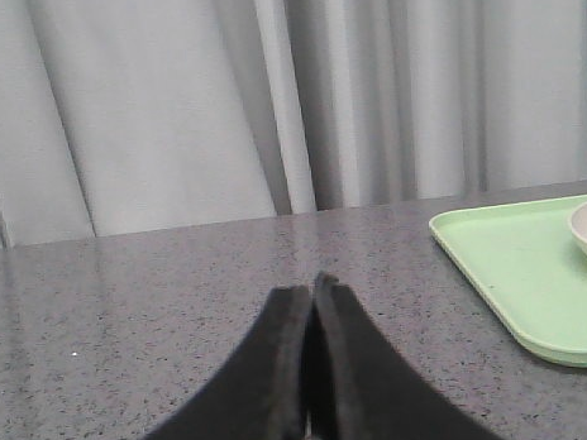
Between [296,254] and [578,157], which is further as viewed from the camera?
[578,157]

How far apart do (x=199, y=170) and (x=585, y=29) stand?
0.427 metres

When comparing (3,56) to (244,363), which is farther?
(3,56)

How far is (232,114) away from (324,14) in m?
0.139

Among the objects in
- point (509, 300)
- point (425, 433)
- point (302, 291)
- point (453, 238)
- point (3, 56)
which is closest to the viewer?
point (425, 433)

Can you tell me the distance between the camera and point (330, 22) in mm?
616

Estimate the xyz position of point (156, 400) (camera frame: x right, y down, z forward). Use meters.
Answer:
(-0.074, 0.096, 0.343)

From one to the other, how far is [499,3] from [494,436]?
63.9cm

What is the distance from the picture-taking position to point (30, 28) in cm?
61.2

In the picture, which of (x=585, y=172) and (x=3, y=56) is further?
(x=585, y=172)

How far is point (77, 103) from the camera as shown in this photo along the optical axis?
25.21 inches

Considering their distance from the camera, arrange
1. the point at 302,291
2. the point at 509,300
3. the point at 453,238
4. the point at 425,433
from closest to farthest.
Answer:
the point at 425,433 < the point at 302,291 < the point at 509,300 < the point at 453,238

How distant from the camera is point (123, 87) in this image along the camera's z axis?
634 mm

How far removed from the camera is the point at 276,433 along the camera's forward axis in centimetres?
6.8

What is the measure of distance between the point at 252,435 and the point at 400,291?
0.384 metres

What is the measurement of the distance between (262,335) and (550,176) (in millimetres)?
651

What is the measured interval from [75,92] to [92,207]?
0.124 meters

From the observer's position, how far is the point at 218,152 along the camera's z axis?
65.4cm

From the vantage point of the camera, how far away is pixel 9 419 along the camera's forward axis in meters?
0.344

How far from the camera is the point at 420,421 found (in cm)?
6.9

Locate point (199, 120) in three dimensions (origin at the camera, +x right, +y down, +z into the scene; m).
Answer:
(-0.098, -0.103, 0.643)

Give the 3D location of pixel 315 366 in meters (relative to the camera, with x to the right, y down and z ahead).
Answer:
(0.004, 0.024, 0.103)

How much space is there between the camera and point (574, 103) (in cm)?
64.6
